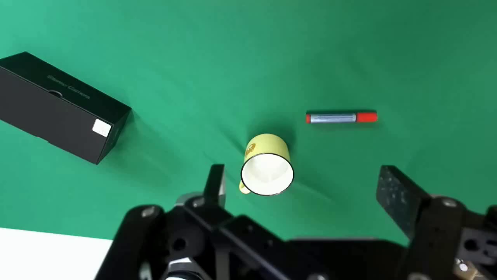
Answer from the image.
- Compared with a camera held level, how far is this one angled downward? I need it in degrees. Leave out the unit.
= 59
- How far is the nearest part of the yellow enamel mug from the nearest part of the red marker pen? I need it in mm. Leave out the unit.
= 52
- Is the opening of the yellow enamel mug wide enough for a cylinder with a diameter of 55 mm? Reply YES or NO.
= YES
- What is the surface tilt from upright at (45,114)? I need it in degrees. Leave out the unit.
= 89
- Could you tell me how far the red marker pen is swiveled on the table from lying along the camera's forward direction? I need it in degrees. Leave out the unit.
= 84
